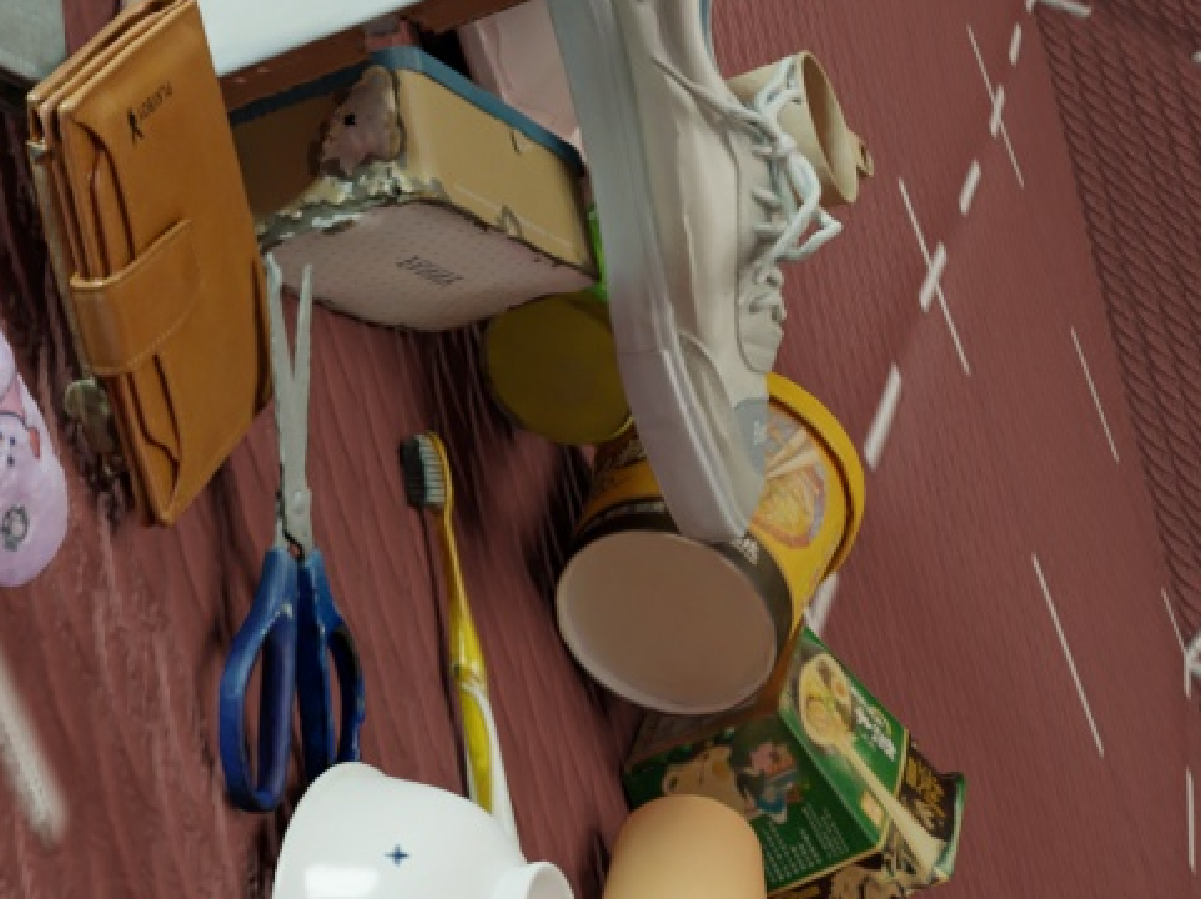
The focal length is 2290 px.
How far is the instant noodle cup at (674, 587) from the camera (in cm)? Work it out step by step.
Edges: (800, 386), (606, 689)
Physical size ~ 15.1 cm
Size in pixels = sqrt((800 - 606)**2 + (689 - 386)**2) = 360 px
Depth = focal length * physical size / size in pixels = 2290 * 15.1 / 360 = 96.1 cm
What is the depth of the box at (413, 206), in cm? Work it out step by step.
Edges: (240, 170), (584, 170)
Physical size ~ 12.3 cm
Size in pixels = 584 - 240 = 344 px
Depth = focal length * physical size / size in pixels = 2290 * 12.3 / 344 = 81.9 cm
